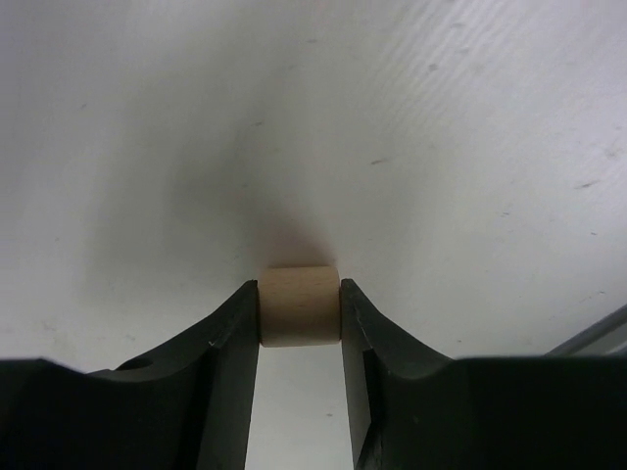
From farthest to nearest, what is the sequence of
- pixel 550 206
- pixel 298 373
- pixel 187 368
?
1. pixel 298 373
2. pixel 550 206
3. pixel 187 368

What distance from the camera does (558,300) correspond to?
0.595 feet

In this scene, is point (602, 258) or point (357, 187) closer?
point (357, 187)

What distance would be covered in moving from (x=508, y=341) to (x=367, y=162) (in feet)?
0.455

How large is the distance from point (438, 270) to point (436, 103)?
0.074 meters

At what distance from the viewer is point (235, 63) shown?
0.103 metres

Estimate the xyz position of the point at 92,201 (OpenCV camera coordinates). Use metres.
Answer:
(-0.075, -0.012, 0.128)

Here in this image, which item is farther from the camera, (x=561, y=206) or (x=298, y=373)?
(x=298, y=373)

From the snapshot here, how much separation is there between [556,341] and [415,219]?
0.415 ft

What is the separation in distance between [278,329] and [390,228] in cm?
5.5

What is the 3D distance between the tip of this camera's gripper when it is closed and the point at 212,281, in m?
0.038

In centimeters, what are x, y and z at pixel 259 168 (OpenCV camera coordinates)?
(-1.8, -2.2, 12.5)

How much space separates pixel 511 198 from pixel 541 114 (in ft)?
0.105

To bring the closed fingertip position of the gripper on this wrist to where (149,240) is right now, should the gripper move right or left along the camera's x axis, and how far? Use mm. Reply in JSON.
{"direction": "left", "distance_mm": 56}

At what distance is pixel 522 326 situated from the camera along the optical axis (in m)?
0.194

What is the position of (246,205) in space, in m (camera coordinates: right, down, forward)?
(-0.024, -0.011, 0.134)

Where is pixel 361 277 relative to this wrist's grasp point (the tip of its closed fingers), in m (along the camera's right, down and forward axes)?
(0.024, -0.003, 0.013)

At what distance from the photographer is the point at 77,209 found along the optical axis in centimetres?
13.0

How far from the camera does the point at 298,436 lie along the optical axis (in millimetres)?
265

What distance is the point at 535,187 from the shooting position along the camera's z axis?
137 millimetres

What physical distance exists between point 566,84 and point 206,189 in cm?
11.5

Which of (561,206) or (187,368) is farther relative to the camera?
(561,206)

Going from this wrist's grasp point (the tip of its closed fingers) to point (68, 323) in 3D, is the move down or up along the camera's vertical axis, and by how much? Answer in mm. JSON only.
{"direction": "down", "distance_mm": 19}

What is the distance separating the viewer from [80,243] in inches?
5.50

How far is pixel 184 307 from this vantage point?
16.7 cm

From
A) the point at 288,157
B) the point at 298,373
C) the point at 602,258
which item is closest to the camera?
the point at 288,157

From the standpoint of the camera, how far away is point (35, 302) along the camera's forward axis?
0.159m
